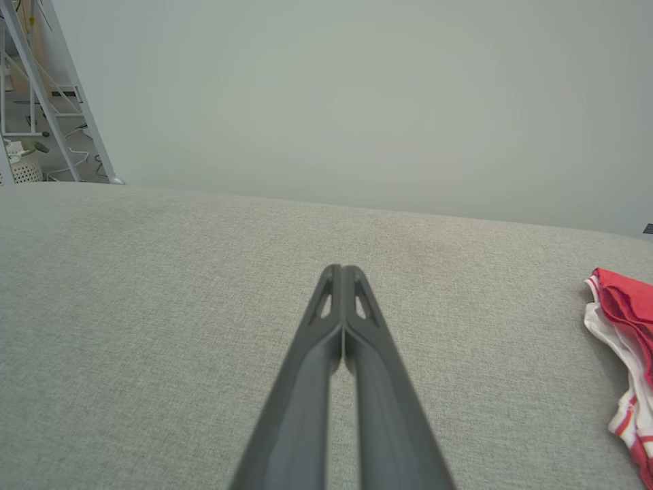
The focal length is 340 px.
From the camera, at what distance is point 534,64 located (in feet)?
1.60

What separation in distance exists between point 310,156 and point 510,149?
0.36 metres

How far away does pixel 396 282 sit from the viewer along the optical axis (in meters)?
0.32

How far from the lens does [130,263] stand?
0.35 m

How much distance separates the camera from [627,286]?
0.864 feet

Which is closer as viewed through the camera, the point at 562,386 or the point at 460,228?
the point at 562,386

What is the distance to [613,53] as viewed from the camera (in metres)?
0.45

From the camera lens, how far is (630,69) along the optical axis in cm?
45.7

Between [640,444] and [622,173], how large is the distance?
20.27 inches

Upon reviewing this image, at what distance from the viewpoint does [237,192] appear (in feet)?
2.54

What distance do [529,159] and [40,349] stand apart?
2.267ft

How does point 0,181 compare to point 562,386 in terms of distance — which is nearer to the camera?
point 562,386

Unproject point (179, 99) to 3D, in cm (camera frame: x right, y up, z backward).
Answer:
(-29.9, 29.6, -67.5)

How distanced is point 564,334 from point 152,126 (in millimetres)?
812

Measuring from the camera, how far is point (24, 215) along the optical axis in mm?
441

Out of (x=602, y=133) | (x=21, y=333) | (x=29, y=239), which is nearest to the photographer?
(x=21, y=333)

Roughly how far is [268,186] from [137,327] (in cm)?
50.3

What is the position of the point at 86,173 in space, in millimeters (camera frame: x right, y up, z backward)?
(-1126, 336, -1553)

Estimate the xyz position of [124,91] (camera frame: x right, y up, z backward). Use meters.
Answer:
(-0.428, 0.325, -0.699)

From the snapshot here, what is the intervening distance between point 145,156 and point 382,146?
1.820 ft

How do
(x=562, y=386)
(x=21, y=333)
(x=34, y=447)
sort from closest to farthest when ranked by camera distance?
(x=34, y=447) → (x=562, y=386) → (x=21, y=333)

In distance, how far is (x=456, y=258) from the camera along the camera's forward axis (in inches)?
14.15

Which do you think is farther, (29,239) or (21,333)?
(29,239)
